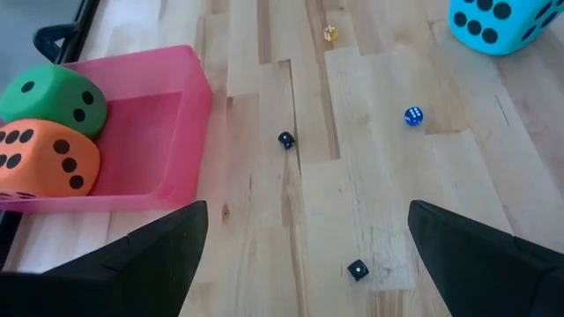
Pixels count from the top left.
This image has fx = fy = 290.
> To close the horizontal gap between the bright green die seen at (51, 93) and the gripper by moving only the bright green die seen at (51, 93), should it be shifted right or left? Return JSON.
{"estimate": "right"}
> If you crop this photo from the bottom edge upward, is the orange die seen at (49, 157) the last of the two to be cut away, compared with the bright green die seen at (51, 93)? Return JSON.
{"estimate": "no"}
